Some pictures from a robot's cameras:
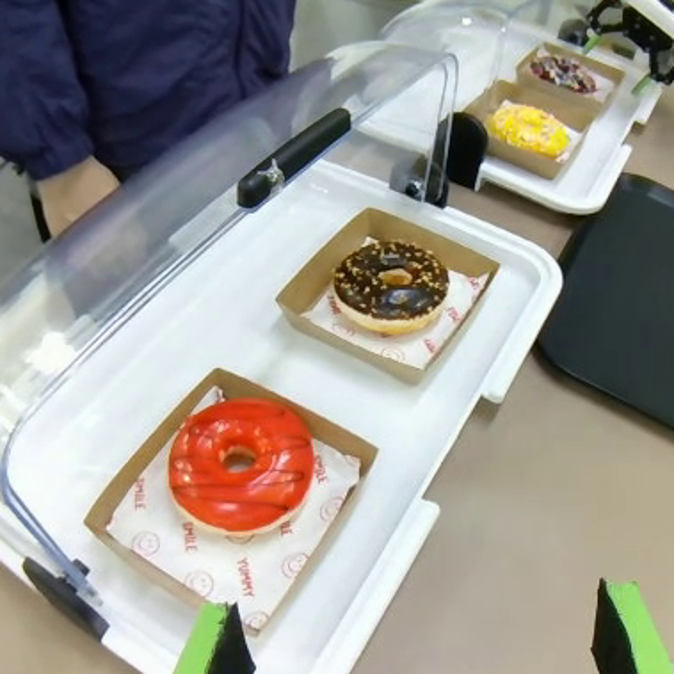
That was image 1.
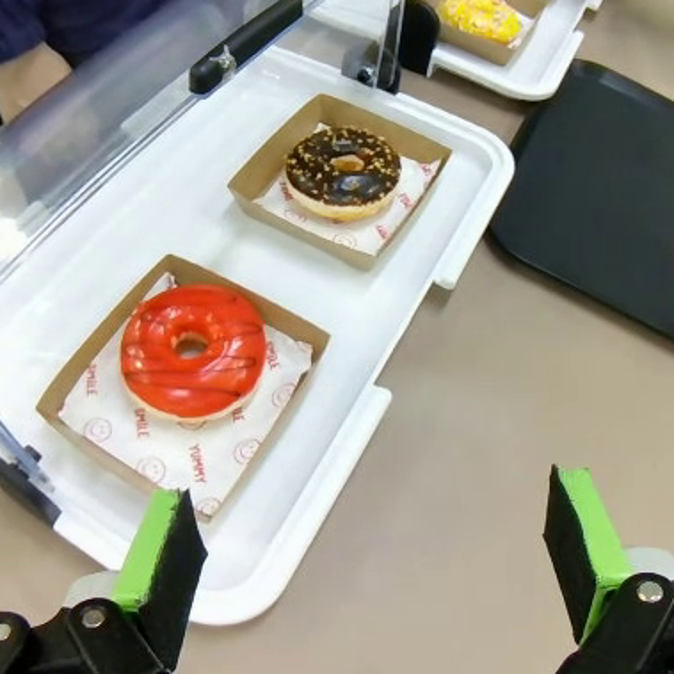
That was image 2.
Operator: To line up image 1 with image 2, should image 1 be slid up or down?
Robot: up
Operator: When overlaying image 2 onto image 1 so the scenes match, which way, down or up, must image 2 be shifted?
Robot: down
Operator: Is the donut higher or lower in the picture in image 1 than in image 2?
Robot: lower
